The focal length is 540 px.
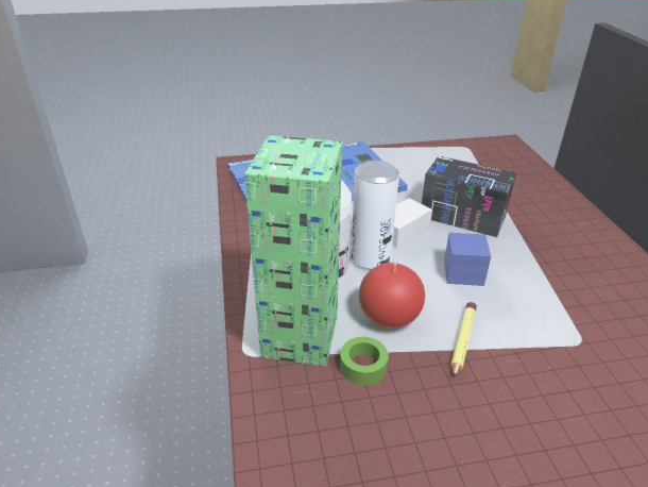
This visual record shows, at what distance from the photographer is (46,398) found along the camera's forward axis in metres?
1.38

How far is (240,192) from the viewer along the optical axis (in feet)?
2.82

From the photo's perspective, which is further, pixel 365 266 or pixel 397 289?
pixel 365 266

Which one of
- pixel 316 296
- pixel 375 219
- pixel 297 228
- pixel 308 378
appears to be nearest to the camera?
pixel 297 228

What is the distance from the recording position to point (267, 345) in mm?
569

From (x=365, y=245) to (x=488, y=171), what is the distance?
0.22m

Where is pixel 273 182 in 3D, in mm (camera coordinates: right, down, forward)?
(-42, -51, 452)

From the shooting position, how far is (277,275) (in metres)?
0.51

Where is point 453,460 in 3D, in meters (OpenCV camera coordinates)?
(0.115, 0.194, 0.486)

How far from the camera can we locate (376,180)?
0.63m

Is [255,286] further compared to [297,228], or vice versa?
[255,286]

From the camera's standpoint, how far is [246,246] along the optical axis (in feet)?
2.44

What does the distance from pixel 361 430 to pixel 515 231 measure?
407 mm

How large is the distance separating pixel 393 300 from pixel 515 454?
0.607 feet

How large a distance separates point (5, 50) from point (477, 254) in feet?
4.43

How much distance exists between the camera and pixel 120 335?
155.6cm

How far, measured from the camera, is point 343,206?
61.1cm
